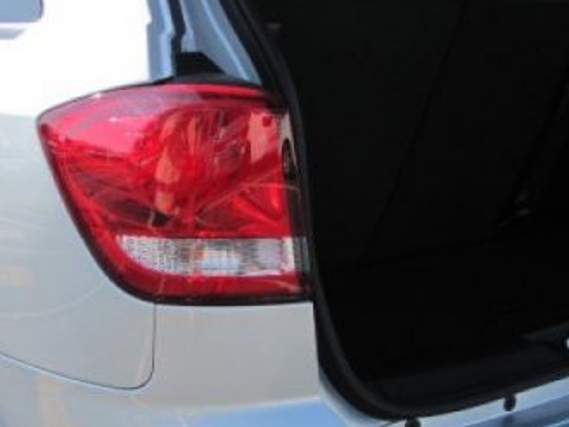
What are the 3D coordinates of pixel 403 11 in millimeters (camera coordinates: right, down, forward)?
(287, -495, 2762)

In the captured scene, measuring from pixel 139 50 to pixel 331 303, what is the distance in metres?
1.26

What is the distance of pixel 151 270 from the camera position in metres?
1.54

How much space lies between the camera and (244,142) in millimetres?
1604

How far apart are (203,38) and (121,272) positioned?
0.38 m

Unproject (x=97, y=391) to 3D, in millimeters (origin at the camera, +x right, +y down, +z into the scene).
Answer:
(-266, 254, 1545)

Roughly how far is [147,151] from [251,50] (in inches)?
9.5

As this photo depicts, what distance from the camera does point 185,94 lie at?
1.57 meters

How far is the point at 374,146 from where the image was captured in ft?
9.63

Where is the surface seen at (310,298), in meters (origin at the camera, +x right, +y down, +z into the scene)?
(0.04, 0.13, 1.64)

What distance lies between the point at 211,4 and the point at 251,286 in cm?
44

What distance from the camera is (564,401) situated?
6.99 ft

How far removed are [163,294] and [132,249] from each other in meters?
0.08

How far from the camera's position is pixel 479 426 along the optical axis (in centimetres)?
197

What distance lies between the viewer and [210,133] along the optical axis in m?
1.58

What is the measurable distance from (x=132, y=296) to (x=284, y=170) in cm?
30

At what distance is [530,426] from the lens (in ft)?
6.66

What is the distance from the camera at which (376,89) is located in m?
2.86
